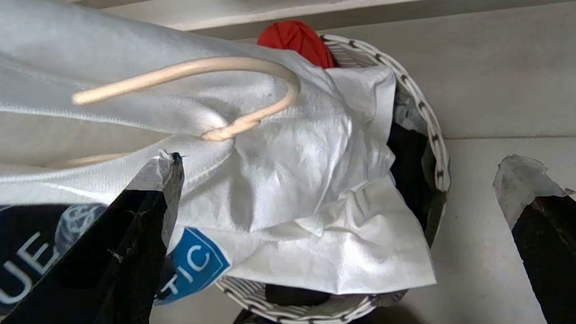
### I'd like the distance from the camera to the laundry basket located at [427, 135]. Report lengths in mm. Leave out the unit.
483

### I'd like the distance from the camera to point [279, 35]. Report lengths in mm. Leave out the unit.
499

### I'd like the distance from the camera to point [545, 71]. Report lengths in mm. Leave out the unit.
679

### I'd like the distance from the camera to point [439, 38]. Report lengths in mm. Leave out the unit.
764

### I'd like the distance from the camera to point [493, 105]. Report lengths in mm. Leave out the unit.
715

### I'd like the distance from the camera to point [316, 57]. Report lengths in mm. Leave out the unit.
500

